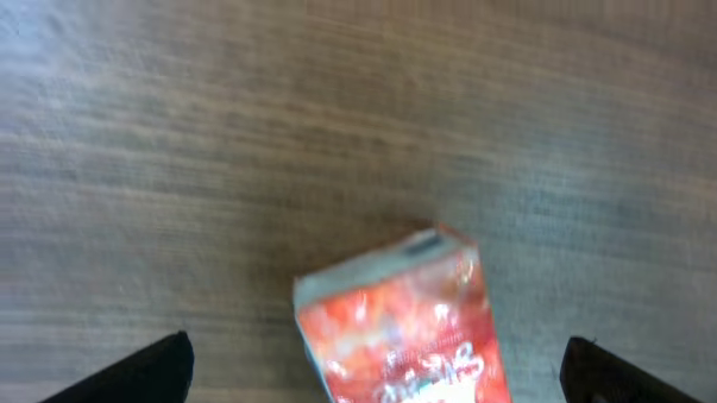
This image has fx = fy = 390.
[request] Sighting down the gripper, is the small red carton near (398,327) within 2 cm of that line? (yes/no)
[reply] yes
